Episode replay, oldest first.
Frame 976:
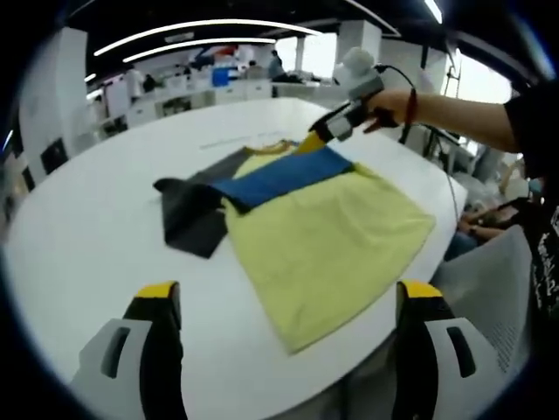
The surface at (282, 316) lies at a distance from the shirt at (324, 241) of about 4.8 inches.
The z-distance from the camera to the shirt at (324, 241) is 10.2 inches.
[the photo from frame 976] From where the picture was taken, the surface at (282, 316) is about 7.0 inches away.
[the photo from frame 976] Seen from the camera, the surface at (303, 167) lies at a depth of 16.0 inches.
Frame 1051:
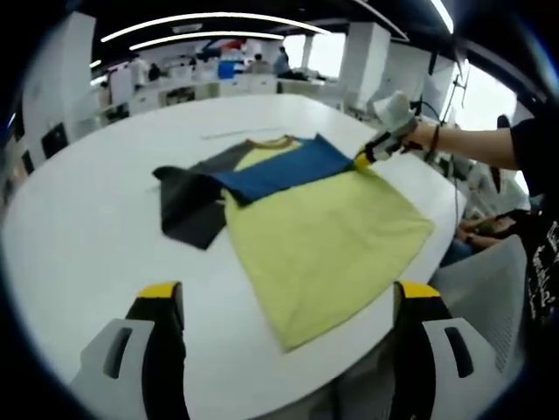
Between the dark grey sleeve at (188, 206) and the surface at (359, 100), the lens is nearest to the dark grey sleeve at (188, 206).
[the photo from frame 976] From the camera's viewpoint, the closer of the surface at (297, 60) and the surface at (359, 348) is the surface at (359, 348).
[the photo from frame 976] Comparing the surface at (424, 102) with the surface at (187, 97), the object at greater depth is the surface at (187, 97).
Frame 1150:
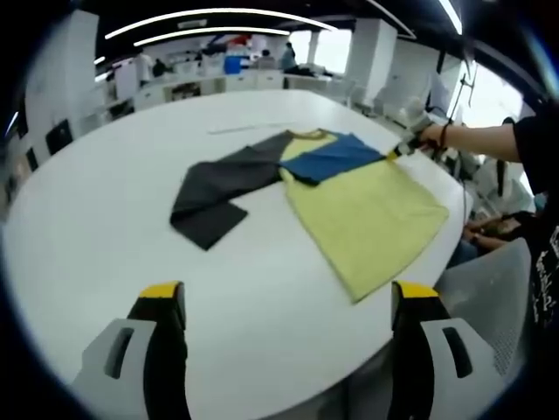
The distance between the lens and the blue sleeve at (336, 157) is 16.1 inches.
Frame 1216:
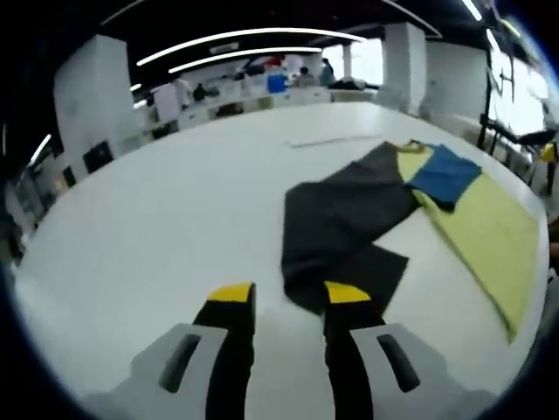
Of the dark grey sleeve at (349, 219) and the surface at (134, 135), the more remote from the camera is the surface at (134, 135).
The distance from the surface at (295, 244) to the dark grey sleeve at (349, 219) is 2.7 inches.
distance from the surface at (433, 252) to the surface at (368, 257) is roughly 3.1 inches
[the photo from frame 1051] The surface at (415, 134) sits 11.0 inches from the camera.
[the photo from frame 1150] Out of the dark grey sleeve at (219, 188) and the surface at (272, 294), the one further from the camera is the dark grey sleeve at (219, 188).
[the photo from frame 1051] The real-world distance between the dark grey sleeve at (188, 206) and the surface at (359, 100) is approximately 172.1 inches.
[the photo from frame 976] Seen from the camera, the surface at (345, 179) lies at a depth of 15.2 inches.
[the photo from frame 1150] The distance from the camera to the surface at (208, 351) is 5.2 inches.
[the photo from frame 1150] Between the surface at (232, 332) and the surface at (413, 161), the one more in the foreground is the surface at (232, 332).
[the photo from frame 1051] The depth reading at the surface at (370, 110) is 121.6 inches.
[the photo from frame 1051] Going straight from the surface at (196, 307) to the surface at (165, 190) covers 7.9 inches.
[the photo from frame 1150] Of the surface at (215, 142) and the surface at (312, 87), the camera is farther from the surface at (312, 87).
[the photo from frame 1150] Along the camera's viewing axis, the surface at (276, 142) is 17.2 inches out.
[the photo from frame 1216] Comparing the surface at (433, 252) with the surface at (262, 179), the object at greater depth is the surface at (262, 179).
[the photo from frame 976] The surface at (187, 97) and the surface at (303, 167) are 191.4 inches apart.
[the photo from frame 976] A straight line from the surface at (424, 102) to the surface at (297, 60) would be 243.6 inches long.
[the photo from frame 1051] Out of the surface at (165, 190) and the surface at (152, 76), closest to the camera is the surface at (165, 190).
